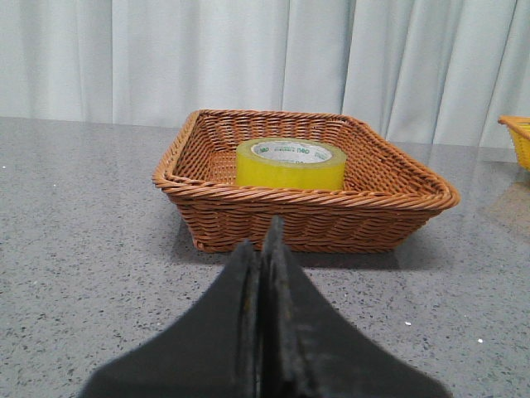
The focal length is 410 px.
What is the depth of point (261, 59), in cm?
74.0
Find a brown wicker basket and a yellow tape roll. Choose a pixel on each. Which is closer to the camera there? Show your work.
Brown wicker basket: pixel (248, 211), depth ≈ 30.2 cm
Yellow tape roll: pixel (290, 163), depth ≈ 36.9 cm
Compare the depths: 30.2 < 36.9
Closer to the camera: brown wicker basket
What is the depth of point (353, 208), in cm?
29.9
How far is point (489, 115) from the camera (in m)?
0.797
